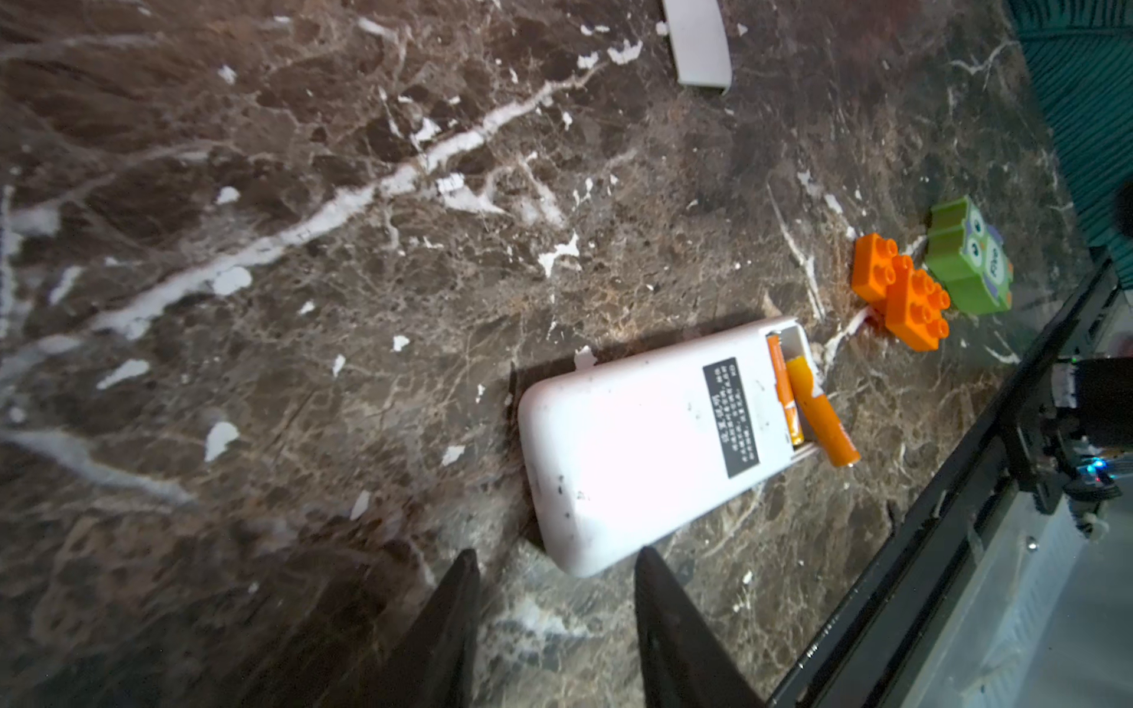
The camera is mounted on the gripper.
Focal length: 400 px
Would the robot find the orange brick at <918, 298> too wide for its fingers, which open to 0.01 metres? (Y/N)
Y.
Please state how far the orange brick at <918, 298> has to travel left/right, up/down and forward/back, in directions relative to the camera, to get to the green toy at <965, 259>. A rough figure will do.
0.06 metres to the right; 0.03 metres up; 0.04 metres forward.
